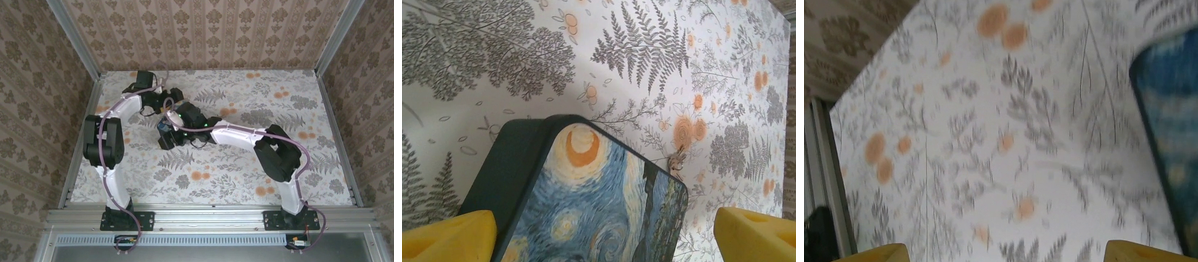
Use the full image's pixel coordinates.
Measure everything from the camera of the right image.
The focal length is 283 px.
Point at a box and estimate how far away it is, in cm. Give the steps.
Position in the image: (1197, 148)
Edge pixels: (1181, 33), (1181, 246)
Size in pixels = 246 - 33 = 213 px
True size ≈ 8.3 cm
Depth = focal length * true size / size in pixels = 283 * 8.3 / 213 = 11.0 cm
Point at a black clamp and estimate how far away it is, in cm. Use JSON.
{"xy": [813, 227], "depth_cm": 34.6}
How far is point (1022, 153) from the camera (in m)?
0.228
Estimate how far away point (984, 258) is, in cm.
22.0
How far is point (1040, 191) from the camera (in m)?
0.211
